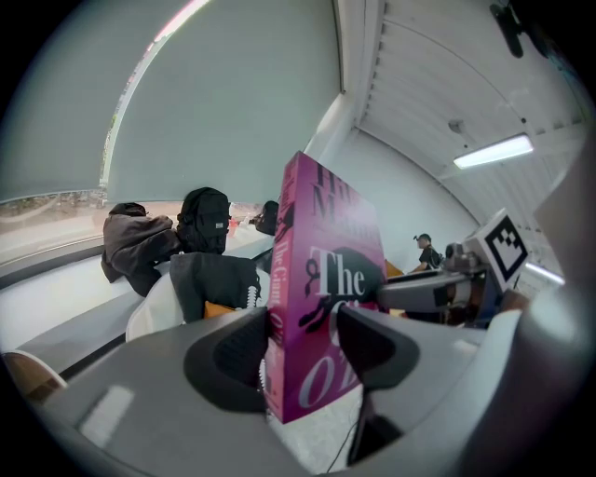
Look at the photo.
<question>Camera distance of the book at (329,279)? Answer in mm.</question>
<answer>99 millimetres.</answer>
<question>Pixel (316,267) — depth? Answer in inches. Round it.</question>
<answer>4 inches.</answer>
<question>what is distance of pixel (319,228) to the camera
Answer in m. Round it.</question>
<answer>0.11 metres.</answer>
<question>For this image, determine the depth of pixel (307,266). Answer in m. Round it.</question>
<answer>0.09 metres.</answer>
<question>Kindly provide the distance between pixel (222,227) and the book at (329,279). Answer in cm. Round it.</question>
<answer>95 centimetres.</answer>
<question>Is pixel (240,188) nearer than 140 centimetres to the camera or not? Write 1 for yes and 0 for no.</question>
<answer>1</answer>
